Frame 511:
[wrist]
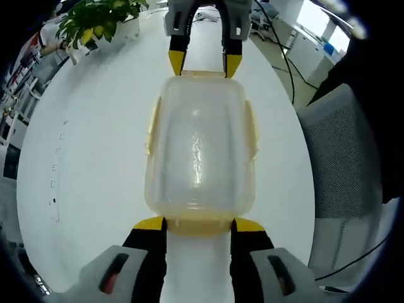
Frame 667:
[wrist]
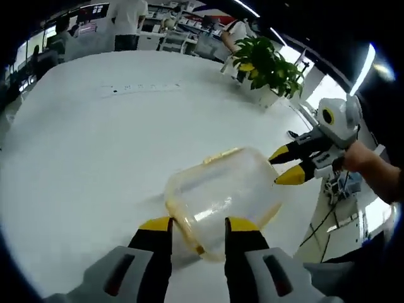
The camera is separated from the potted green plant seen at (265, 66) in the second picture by forty-one centimetres.
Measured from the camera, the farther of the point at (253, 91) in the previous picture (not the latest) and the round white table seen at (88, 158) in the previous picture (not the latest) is the point at (253, 91) in the previous picture (not the latest).
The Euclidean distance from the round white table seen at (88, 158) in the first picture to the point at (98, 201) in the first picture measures nine centimetres.
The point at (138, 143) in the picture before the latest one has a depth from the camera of twenty-one centimetres.
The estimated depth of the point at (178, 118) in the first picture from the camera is eighteen centimetres.
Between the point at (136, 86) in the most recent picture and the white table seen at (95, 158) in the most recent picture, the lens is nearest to the white table seen at (95, 158) in the most recent picture.
